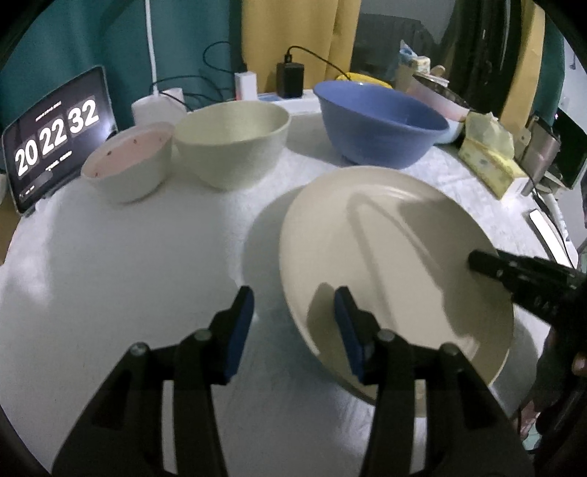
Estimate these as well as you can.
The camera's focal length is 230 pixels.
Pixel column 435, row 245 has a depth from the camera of 16.9 cm.
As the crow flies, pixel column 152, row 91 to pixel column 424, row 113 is 42.4 cm.
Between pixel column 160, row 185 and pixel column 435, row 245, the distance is 29.2 cm.
